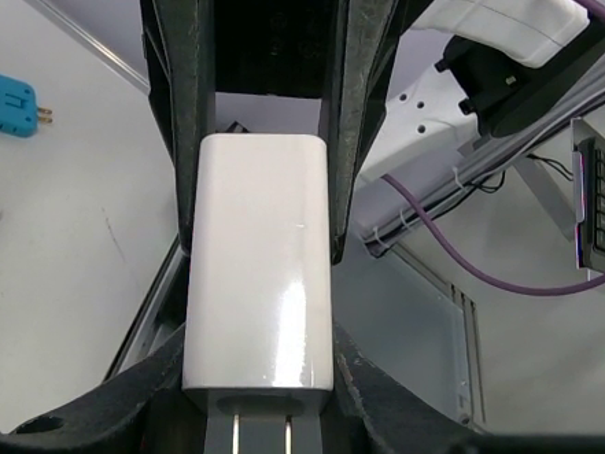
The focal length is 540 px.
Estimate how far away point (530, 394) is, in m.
1.23
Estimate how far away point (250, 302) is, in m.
0.10
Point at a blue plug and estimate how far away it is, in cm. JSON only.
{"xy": [6, 102], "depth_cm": 53.9}
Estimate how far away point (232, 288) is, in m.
0.10
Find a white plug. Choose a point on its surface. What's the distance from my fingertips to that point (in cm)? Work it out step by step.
Where the fingertips would meet: at (267, 328), depth ≈ 14.9 cm
White plug: at (258, 343), depth ≈ 9.9 cm
Ahead = object depth - fingertip depth = 9.9 - 14.9 = -5.0 cm
Right of the fingertips ≈ 0.0 cm
Down from the fingertips ≈ -0.3 cm
Straight-line distance = √(ahead² + right² + down²) = √((-5.0)² + 0.0² + (-0.3)²) = 5.0 cm
